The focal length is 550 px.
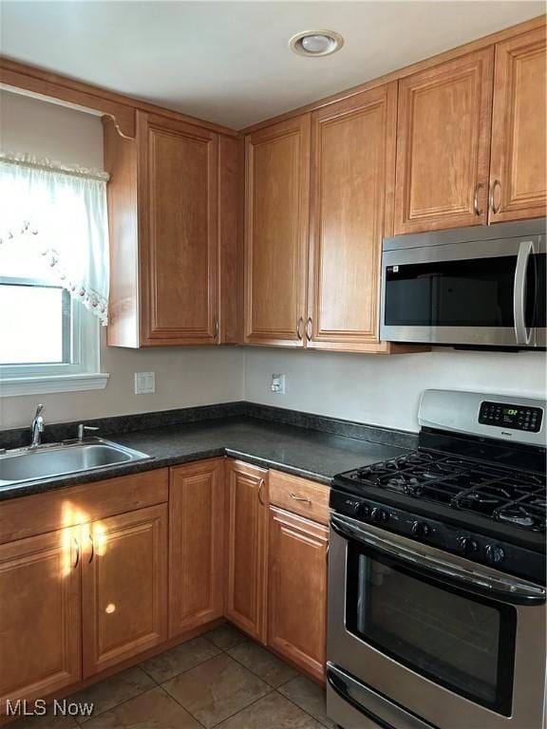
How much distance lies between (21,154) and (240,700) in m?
2.36

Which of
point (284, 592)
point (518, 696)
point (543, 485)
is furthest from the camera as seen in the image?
point (284, 592)

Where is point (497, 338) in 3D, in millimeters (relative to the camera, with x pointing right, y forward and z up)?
(739, 1827, 86)

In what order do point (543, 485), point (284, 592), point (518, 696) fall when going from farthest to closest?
point (284, 592) > point (543, 485) > point (518, 696)

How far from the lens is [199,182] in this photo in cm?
269

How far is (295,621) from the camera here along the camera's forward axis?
2199 mm

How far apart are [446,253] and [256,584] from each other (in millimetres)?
1557

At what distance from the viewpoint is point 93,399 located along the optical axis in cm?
265

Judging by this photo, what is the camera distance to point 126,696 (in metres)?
2.15

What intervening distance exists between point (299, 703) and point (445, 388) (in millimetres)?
1366

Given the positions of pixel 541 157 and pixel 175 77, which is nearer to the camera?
pixel 541 157

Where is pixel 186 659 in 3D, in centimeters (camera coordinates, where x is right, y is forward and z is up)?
(-37, 237, -126)

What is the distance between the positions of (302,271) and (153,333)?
0.74 meters

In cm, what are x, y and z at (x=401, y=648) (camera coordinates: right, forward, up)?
(41, 179, -92)

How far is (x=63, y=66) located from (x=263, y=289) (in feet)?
4.09

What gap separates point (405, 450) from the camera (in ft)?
7.93

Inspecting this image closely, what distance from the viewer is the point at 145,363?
112 inches

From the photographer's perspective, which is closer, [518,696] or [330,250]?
[518,696]

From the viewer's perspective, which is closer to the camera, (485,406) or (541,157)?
(541,157)

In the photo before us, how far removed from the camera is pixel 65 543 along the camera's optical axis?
2.00m

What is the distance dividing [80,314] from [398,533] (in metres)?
1.77

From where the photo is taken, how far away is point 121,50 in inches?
77.9

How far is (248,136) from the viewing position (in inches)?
109
